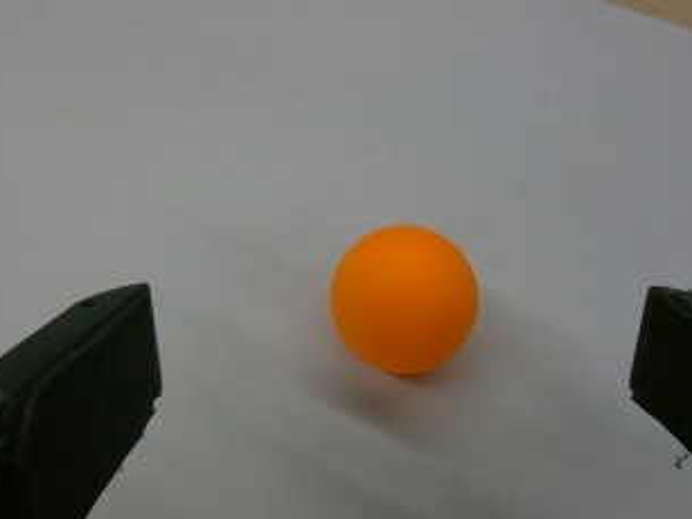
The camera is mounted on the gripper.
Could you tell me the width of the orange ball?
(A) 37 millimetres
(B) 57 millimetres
A

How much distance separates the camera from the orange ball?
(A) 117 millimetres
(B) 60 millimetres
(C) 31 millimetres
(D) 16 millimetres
A

